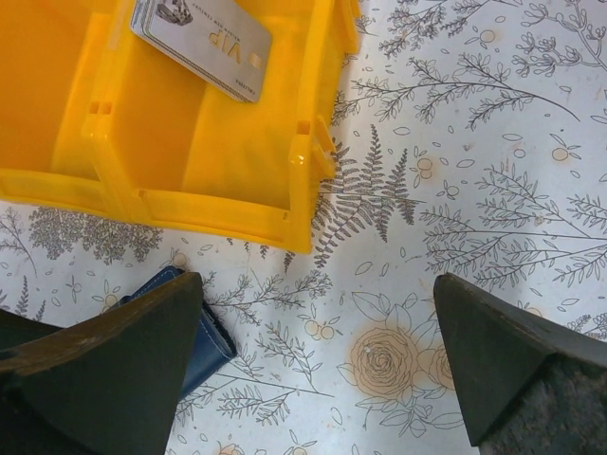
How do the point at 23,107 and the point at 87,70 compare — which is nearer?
the point at 23,107

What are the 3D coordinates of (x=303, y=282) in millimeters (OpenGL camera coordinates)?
(0, -36, -265)

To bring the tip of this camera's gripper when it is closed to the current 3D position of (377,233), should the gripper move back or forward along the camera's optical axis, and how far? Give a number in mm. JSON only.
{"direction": "forward", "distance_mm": 109}

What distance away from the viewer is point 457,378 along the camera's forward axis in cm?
12.3

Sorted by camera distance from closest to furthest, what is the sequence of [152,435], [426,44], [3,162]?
1. [152,435]
2. [426,44]
3. [3,162]

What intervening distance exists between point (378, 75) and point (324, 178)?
8.1 centimetres

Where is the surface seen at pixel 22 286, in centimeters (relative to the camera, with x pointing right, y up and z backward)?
(-21.7, -4.6, -32.3)

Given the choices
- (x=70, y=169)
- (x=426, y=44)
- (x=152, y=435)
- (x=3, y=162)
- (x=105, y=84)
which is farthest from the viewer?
(x=70, y=169)

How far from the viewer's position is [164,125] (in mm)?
268

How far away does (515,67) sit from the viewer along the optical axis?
252 mm

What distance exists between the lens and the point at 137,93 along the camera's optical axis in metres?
0.242

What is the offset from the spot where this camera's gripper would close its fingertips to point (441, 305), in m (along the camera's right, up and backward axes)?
(0.042, -0.007, 0.010)

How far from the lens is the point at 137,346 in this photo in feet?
0.322

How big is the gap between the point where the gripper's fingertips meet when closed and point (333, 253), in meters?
0.115

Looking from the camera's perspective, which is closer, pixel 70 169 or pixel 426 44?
pixel 426 44

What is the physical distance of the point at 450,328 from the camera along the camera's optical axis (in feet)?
0.425

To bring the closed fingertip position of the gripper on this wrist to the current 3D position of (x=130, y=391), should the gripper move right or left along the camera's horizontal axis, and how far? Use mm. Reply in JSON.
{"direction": "left", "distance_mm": 45}

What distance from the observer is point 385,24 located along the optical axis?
280 millimetres

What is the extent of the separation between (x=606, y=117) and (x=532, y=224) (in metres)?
0.077

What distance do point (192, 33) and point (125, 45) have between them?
1.52 inches

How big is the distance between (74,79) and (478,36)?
308 millimetres

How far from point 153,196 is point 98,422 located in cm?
18.4

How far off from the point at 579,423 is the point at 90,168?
33.9cm

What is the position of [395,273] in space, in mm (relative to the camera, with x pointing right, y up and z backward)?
(57, -28, -251)

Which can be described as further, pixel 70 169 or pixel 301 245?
pixel 70 169

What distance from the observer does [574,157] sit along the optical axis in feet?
0.770

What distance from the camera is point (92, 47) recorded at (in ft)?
1.115
